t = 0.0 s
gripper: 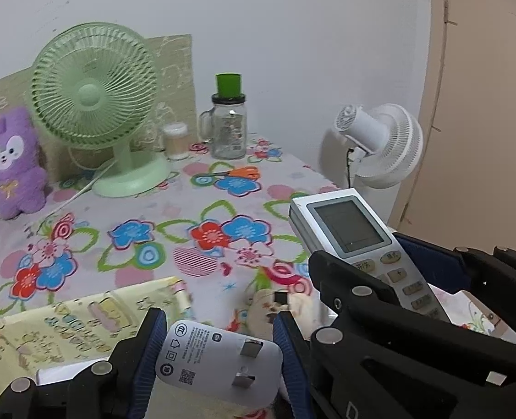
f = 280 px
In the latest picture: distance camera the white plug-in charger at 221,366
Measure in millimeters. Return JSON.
{"result_mm": 92}

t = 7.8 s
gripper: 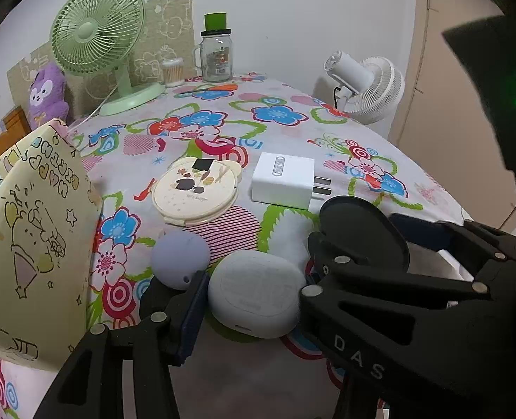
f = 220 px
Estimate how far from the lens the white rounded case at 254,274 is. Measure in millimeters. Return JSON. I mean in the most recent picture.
{"result_mm": 106}

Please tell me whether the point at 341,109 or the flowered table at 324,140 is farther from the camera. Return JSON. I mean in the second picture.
{"result": "point at 341,109"}

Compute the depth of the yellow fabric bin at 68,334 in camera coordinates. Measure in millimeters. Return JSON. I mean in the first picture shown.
{"result_mm": 185}

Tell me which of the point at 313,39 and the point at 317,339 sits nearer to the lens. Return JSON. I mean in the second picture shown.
{"result": "point at 317,339"}

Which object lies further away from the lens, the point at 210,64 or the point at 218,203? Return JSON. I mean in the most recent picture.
{"result": "point at 210,64"}

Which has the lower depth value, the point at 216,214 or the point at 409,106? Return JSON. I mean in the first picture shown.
{"result": "point at 216,214"}

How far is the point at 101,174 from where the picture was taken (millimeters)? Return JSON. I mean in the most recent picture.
{"result_mm": 202}

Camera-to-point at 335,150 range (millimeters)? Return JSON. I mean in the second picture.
{"result_mm": 231}

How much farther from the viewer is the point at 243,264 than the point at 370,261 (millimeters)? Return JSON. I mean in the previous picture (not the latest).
{"result_mm": 236}

